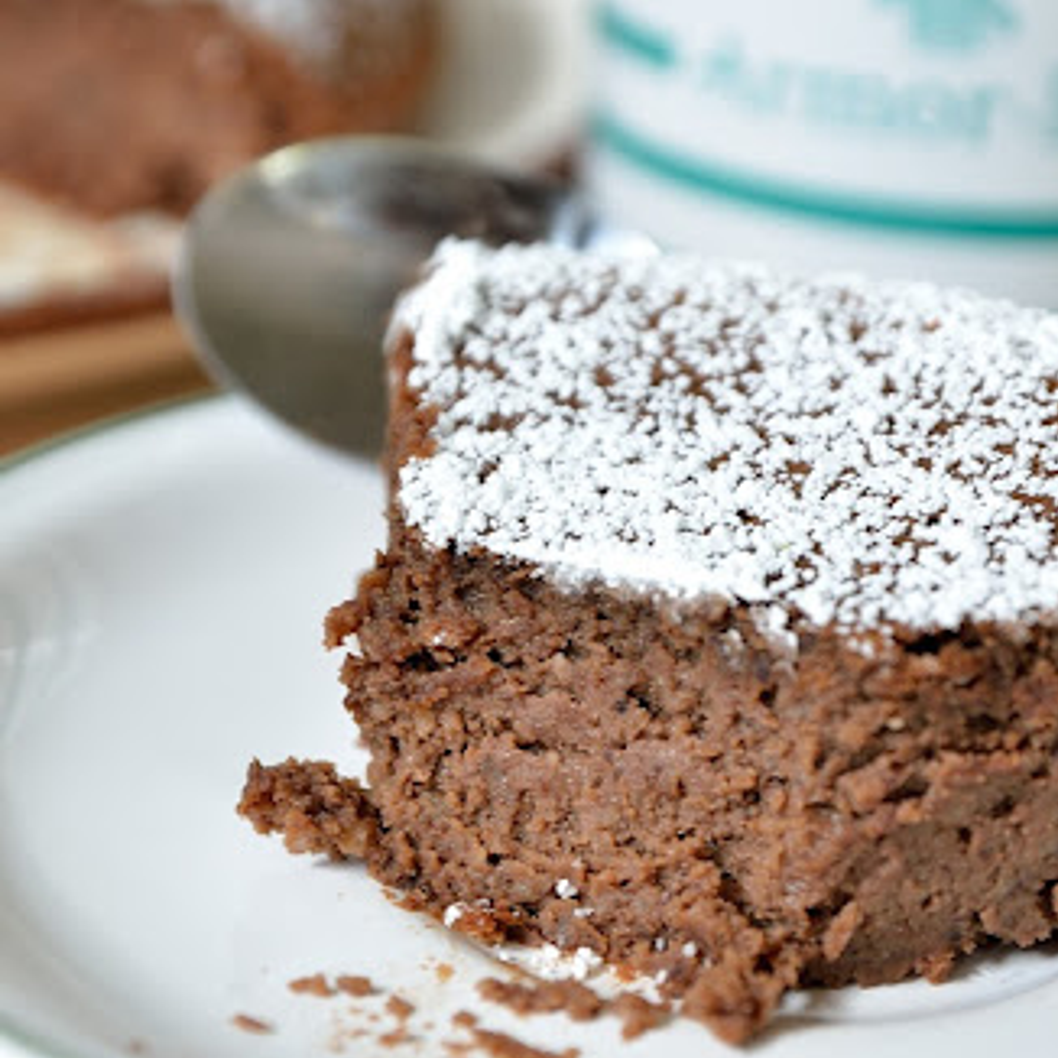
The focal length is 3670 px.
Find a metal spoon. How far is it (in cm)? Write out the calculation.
Pixel: (342, 267)
Edges: (199, 348), (563, 183)
Size in pixels = √((563 - 199)² + (348 - 183)²) = 400 px
True size ≈ 4.3 cm
Distance = focal length · true size / size in pixels = 3670 · 4.3 / 400 = 39.5 cm
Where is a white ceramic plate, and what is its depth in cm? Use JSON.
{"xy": [498, 8], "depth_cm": 54.0}
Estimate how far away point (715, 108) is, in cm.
41.1
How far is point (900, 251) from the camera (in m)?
0.405
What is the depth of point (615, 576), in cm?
31.4
